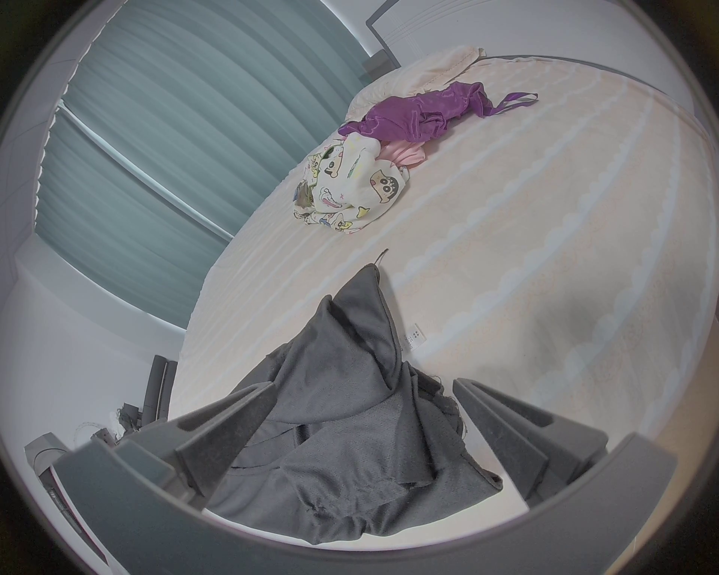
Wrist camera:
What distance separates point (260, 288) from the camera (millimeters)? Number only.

419

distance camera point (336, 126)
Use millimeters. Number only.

1201

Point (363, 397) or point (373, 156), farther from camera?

point (373, 156)

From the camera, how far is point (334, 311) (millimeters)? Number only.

221

